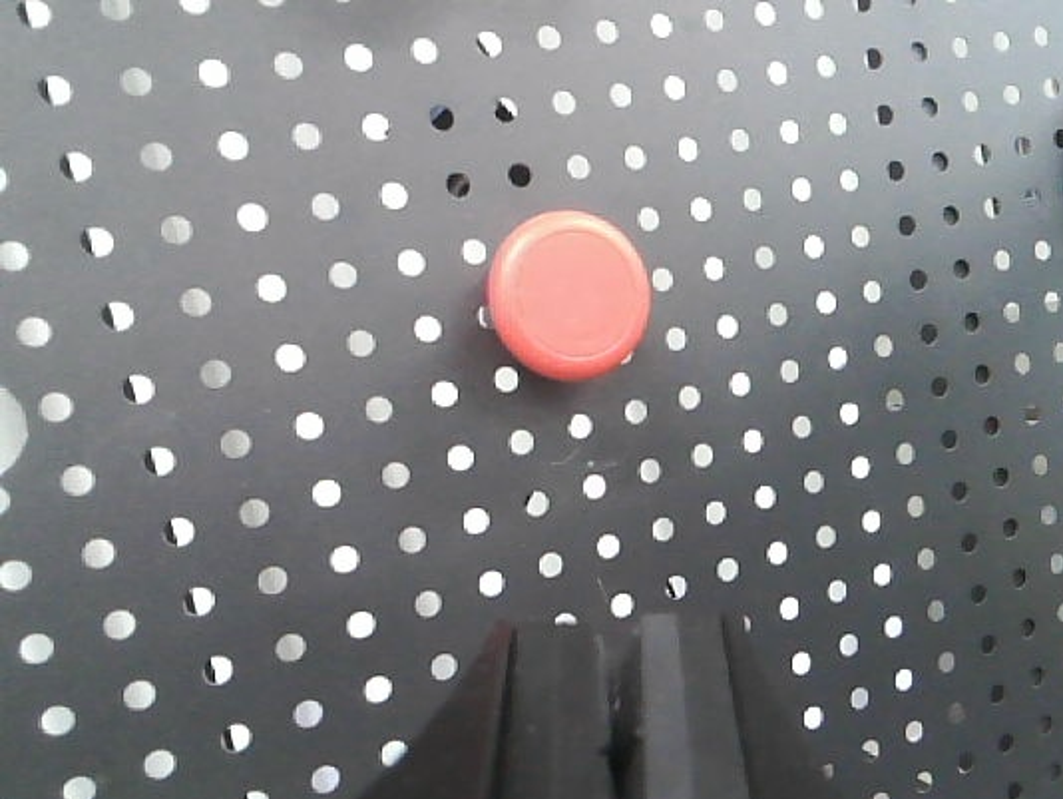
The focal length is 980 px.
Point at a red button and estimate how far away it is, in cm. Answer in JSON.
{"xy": [572, 297], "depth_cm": 23.2}
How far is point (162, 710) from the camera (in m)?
0.221
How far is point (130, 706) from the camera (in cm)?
21.9
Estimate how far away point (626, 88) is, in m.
0.259
